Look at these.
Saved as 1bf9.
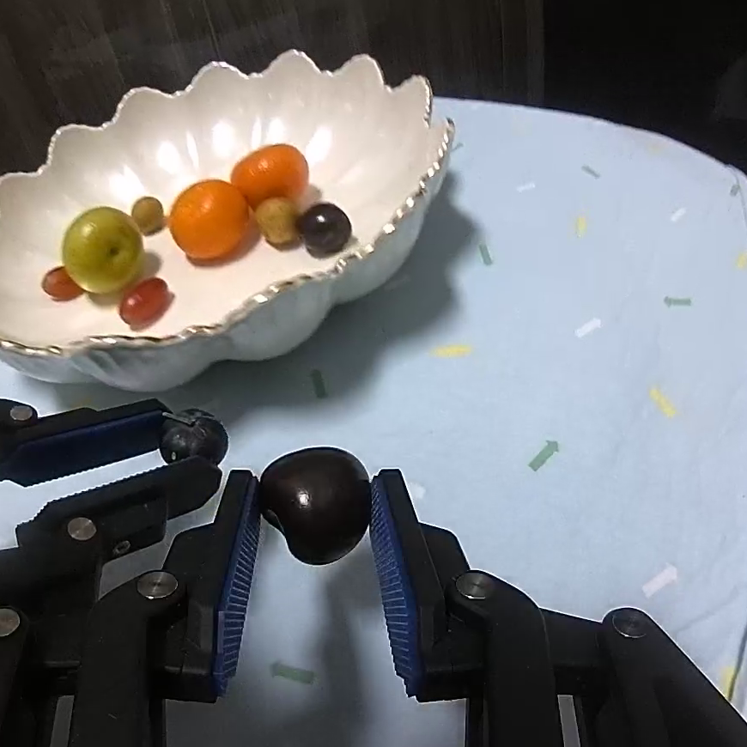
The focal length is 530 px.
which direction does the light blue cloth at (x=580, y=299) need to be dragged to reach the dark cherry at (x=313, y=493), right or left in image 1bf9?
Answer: left
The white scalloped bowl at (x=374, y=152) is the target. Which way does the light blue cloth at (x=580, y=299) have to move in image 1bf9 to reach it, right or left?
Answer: left
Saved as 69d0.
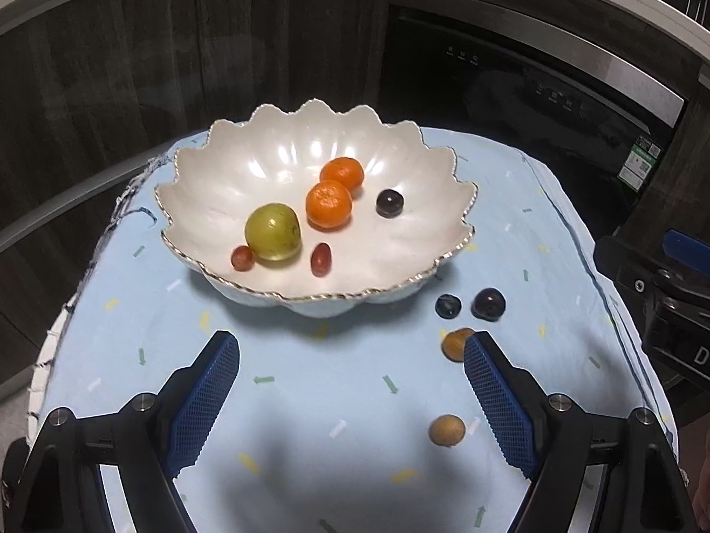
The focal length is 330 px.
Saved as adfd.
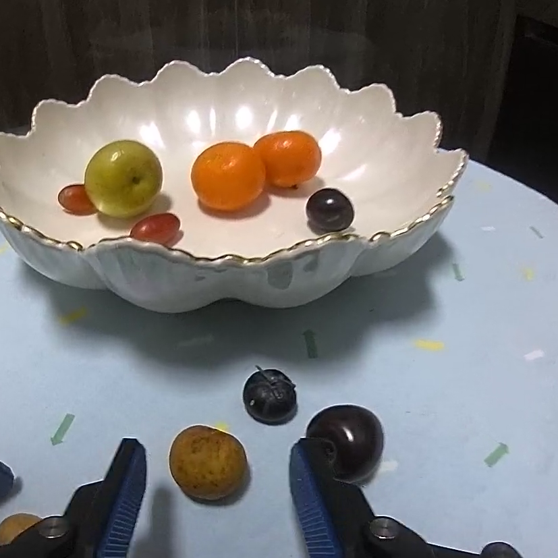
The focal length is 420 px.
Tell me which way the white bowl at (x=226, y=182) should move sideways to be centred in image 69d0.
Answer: right
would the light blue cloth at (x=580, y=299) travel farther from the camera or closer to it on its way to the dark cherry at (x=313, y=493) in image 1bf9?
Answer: closer
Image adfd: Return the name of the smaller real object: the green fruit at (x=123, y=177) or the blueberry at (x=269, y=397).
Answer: blueberry
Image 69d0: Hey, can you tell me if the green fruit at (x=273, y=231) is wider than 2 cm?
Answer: yes
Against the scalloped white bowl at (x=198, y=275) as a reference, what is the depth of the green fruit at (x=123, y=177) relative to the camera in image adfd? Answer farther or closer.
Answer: farther
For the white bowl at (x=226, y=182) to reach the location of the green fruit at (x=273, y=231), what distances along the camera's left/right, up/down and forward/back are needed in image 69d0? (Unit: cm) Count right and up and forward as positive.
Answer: (7.1, -5.7, -7.5)
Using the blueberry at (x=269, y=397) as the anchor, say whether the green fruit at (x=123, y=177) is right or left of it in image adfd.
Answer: left
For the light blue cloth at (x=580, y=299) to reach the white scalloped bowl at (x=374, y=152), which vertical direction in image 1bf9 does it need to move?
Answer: up
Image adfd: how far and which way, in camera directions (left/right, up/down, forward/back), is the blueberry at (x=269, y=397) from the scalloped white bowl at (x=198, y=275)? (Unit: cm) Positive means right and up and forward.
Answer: (2.6, -4.4, 1.6)
